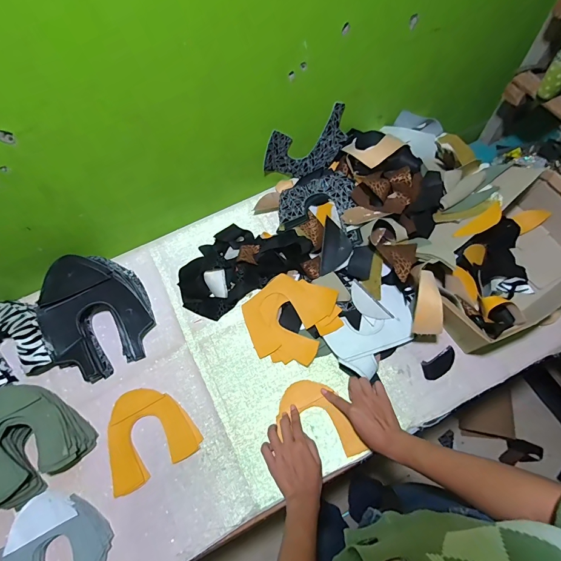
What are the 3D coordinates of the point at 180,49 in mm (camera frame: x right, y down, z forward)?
(-146, -337, 494)

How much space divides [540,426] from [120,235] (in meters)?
1.549

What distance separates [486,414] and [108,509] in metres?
1.256

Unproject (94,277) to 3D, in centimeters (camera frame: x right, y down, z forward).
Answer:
(-36.7, -0.7, 67.0)

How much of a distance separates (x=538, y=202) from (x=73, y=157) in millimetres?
902

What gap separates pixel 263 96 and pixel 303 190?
9.37 inches

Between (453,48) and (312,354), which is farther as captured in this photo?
(453,48)

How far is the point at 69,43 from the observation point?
1.417 feet

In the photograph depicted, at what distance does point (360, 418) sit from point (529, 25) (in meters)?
0.960

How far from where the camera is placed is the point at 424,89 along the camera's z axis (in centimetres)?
80.5

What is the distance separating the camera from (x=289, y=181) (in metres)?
0.825

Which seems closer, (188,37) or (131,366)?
(188,37)

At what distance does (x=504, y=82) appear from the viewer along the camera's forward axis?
890mm

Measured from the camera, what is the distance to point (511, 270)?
700 mm

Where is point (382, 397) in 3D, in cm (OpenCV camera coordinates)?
(17.4, 19.9, 57.7)

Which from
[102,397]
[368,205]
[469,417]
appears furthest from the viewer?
[469,417]

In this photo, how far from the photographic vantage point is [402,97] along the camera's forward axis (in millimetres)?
789

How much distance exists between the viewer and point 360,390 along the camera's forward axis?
0.585 meters

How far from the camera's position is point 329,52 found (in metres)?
0.611

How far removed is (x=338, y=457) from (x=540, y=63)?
999mm

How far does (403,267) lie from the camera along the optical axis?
62.5cm

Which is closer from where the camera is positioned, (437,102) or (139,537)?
(139,537)

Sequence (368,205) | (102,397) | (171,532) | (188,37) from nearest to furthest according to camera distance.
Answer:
1. (188,37)
2. (171,532)
3. (102,397)
4. (368,205)
